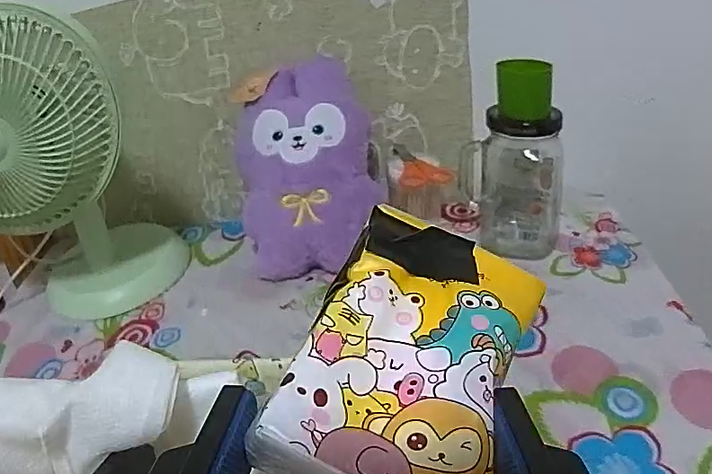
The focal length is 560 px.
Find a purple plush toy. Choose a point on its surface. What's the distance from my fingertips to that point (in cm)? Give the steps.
Where the fingertips would meet: at (373, 413), depth ~ 12.9 cm
Purple plush toy: at (300, 149), depth ~ 51.3 cm
Forward = object depth - fingertip depth = 51.3 - 12.9 = 38.4 cm
Right of the fingertips ~ -6.5 cm
Down from the fingertips ~ -14.1 cm
Total distance = sqrt(forward**2 + right**2 + down**2) = sqrt(38.4**2 + (-6.5)**2 + (-14.1)**2) = 41.4 cm
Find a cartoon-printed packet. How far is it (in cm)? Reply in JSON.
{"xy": [380, 416], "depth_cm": 10.4}
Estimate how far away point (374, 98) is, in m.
0.591
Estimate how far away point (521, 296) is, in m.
0.133
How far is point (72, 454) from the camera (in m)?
0.112
